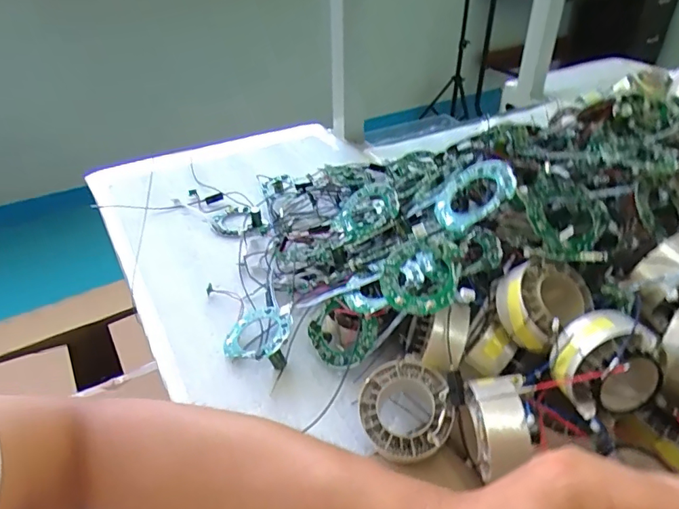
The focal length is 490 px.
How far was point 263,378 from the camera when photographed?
1.382 feet

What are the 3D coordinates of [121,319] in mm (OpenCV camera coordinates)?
(-566, 168, 1259)

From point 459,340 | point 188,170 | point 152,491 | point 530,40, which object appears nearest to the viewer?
point 152,491

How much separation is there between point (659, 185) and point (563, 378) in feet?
0.68

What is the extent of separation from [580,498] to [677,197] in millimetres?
325

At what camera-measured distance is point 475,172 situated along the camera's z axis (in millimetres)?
398

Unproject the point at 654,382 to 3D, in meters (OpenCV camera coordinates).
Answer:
(0.200, 0.082, 0.308)

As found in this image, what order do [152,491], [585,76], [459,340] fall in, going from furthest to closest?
[585,76] → [459,340] → [152,491]

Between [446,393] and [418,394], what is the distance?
0.05 metres

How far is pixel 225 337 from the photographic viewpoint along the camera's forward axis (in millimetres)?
449

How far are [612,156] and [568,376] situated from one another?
19.8cm

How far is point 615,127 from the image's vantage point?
0.45m

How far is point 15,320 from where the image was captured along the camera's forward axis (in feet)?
4.13

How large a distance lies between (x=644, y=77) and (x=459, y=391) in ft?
3.00

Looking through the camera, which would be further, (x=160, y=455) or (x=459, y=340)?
(x=459, y=340)

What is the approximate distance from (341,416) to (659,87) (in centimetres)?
95.5

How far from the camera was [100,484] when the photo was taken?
306 mm

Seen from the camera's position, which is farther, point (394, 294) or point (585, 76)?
point (585, 76)

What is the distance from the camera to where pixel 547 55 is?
3.174 ft

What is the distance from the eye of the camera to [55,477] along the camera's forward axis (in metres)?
0.30

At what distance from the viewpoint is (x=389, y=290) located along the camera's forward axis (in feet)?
1.22

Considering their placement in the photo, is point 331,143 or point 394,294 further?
point 331,143

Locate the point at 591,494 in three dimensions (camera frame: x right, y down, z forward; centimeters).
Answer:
(10.0, 9.5, 19.2)
